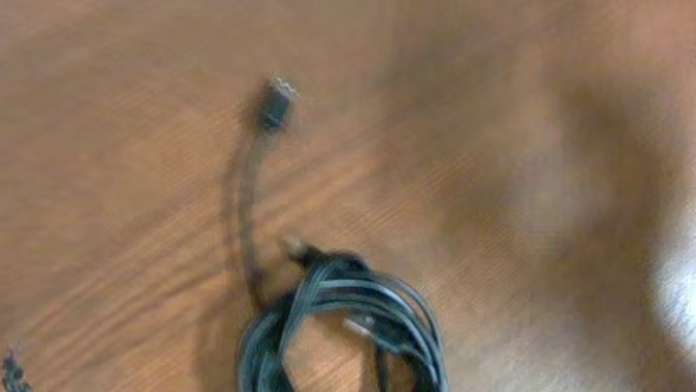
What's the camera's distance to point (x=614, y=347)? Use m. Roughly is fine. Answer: It's roughly 0.29 m from the lens.
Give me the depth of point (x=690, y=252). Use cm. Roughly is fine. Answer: It's about 32 cm away.
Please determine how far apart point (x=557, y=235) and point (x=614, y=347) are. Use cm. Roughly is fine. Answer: Somewhere around 7 cm.
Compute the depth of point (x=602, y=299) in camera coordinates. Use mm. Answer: Somewhere near 301 mm.
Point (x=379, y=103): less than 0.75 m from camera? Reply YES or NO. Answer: YES
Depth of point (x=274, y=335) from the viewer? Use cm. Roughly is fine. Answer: The depth is 25 cm.
